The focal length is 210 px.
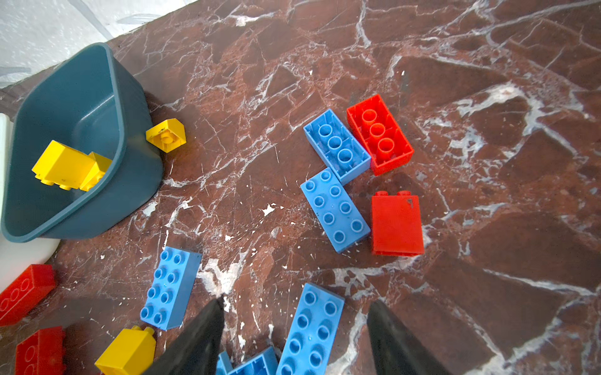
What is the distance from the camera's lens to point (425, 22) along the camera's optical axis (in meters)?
0.236

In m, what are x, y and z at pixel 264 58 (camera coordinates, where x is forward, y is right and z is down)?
(0.289, -0.039, -0.167)

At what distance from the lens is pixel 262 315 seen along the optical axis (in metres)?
0.186

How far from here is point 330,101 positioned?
0.238m

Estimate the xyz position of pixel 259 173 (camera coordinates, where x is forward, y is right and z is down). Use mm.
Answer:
(233, -37, -16)

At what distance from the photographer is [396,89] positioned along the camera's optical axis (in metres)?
0.219

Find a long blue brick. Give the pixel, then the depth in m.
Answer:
(312, 327), 0.154 m

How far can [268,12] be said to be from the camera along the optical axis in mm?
318

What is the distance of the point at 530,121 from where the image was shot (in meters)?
0.176

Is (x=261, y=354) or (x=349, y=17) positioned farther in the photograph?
(x=349, y=17)

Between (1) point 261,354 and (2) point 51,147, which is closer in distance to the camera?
(1) point 261,354

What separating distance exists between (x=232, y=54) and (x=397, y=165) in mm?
275

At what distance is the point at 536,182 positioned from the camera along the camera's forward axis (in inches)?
6.37

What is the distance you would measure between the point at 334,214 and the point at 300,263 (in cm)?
5.3

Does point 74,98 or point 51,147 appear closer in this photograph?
point 51,147

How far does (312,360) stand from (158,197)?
23.9cm

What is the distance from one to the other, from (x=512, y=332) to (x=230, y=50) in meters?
0.408

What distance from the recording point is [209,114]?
28.4 cm
